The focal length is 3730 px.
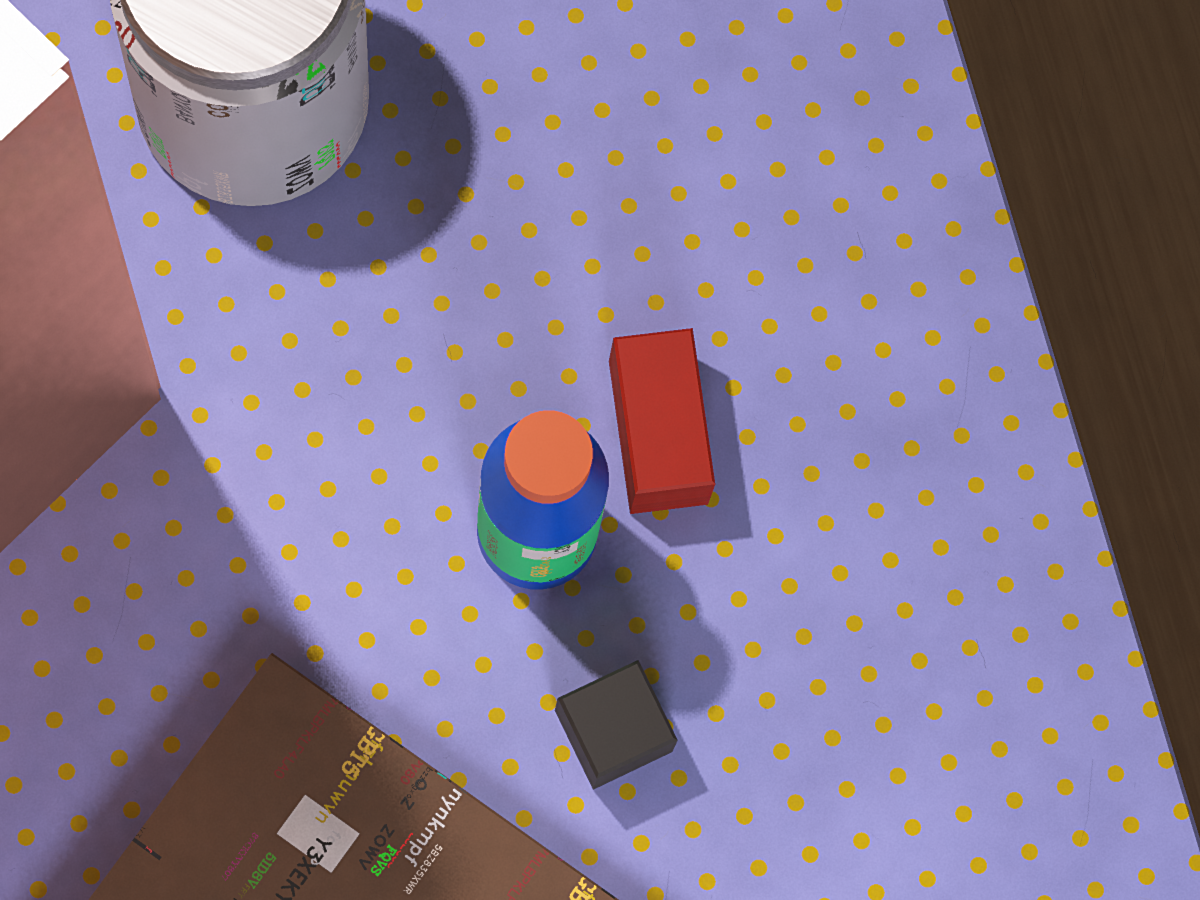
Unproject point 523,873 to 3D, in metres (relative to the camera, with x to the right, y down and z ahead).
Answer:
(-0.028, 0.154, 1.361)

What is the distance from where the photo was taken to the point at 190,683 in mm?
1386

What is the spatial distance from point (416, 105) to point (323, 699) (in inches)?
9.31

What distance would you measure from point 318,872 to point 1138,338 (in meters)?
0.873

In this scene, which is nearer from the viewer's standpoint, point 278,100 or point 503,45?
point 278,100

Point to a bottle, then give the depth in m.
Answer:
(541, 500), 1.281 m

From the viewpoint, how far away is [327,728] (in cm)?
137.0

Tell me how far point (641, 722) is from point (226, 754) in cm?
15.2

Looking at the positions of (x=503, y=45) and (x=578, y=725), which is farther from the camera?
(x=503, y=45)

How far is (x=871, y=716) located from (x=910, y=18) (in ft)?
0.904

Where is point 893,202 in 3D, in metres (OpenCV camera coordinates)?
(0.113, -0.095, 1.440)

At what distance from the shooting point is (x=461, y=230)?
1.429 m

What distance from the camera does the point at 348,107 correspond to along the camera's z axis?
4.506ft

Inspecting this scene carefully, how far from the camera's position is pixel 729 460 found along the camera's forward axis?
1.414m

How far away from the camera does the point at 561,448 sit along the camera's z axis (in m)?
1.277

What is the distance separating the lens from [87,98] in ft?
4.705

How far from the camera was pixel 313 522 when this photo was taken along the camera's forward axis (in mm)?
1401
